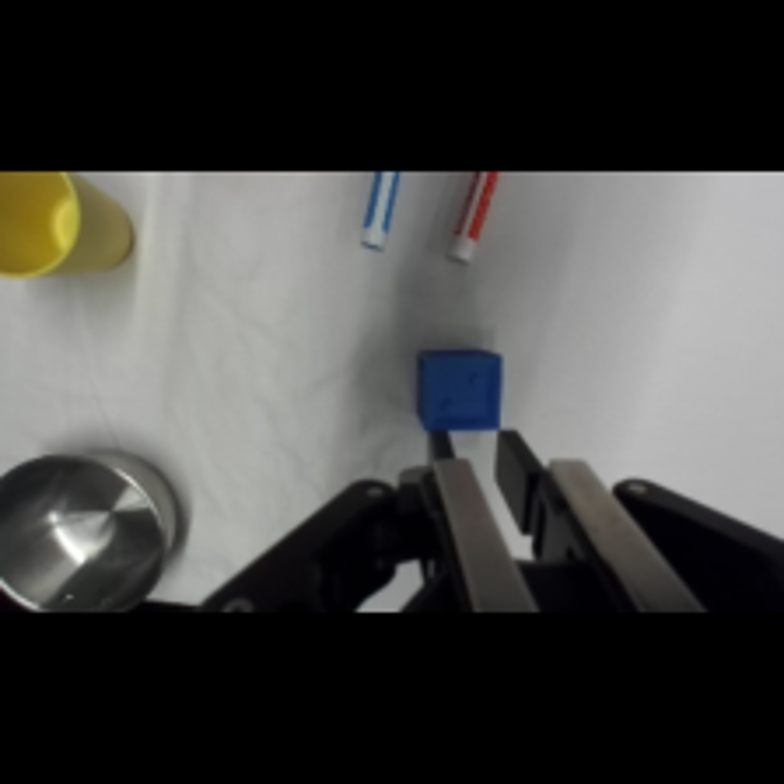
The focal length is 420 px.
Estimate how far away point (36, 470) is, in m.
0.315
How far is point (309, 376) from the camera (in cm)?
34.5
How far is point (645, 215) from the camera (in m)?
0.338
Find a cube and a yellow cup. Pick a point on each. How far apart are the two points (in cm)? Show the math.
Cube: at (460, 386), depth ≈ 30.3 cm
Yellow cup: at (54, 225), depth ≈ 30.9 cm
Gap across the image ≈ 31.8 cm
Depth gap = 30.9 − 30.3 = 0.6 cm
Total distance = √(gap across the image² + depth gap²) = √(31.8² + 0.6²) = 31.8 cm
